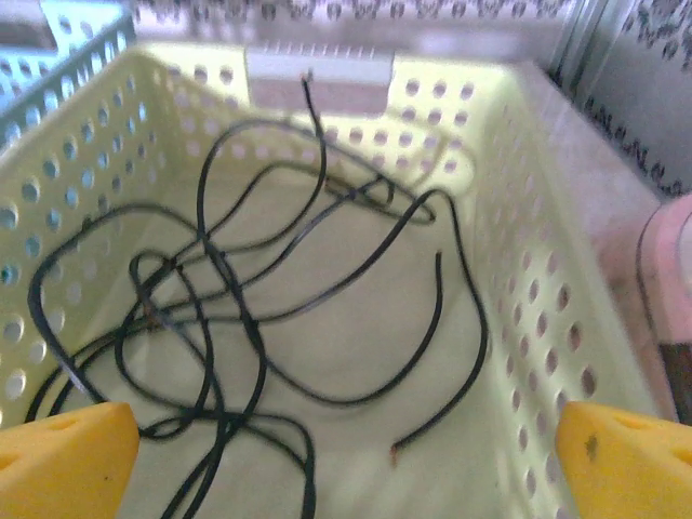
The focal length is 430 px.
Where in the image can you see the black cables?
(255, 335)

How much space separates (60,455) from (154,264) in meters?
0.17

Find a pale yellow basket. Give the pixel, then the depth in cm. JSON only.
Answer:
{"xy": [541, 270], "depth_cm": 15.6}

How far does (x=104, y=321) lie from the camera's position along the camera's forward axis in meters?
0.20

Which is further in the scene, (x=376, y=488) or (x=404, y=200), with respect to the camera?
(x=404, y=200)

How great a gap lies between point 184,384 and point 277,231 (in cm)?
10.0

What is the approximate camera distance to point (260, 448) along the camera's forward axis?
16.8 cm

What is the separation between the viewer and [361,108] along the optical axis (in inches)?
9.50

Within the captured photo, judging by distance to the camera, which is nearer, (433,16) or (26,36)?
(26,36)

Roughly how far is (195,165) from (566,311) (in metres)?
0.23

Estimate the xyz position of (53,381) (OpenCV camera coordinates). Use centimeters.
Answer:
(-12.3, 4.9, 17.7)

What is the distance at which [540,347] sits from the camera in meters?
0.15

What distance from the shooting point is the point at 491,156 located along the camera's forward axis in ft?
0.75

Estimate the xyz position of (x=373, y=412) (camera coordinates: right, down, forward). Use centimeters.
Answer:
(1.1, 6.2, 17.9)

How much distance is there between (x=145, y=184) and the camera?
0.24 metres

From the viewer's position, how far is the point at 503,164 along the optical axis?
209 mm

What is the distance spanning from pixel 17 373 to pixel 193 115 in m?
0.16

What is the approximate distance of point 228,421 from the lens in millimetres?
172
